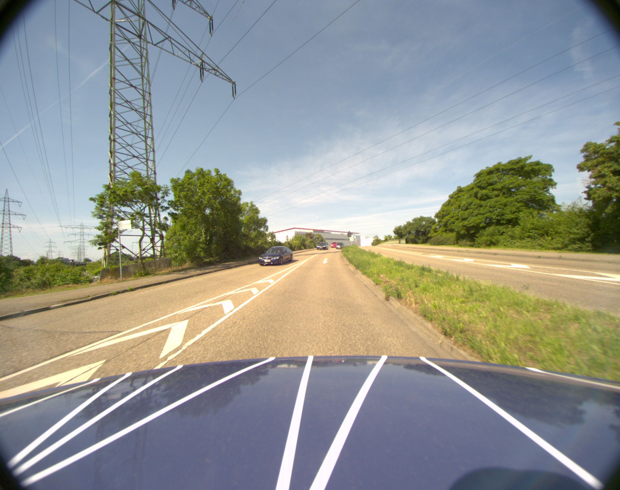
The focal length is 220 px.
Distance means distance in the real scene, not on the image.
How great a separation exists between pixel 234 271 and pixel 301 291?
28.7 feet

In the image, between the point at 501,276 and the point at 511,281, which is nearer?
the point at 511,281

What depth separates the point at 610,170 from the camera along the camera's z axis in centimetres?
1167

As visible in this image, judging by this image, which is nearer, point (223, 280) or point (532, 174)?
point (223, 280)

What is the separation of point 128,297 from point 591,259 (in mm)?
21394

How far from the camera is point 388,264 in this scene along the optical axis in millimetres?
10849

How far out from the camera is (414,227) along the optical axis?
47.8 meters

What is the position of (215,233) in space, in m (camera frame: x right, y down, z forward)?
(-8.99, -1.28, 20.53)

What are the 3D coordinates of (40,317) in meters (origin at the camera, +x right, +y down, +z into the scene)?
(-8.05, 2.07, 6.48)

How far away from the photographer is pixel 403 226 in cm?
4933

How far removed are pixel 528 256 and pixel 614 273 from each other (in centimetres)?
670

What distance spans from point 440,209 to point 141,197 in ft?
127

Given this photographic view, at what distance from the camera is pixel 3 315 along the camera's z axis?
6448 mm

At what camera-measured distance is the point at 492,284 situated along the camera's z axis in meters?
6.67

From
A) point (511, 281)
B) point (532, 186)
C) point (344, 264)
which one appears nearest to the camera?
point (511, 281)

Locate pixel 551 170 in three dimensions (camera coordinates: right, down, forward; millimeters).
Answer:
(26241, -8392, 23745)

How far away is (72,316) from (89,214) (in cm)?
757

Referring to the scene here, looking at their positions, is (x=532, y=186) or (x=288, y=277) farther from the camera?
(x=532, y=186)

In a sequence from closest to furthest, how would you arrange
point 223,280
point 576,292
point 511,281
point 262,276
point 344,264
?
point 576,292 → point 511,281 → point 223,280 → point 262,276 → point 344,264

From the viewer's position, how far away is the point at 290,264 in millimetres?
18503

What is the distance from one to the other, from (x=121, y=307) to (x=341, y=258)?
16.5 meters

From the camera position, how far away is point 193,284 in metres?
10.6

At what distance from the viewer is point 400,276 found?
7851 mm
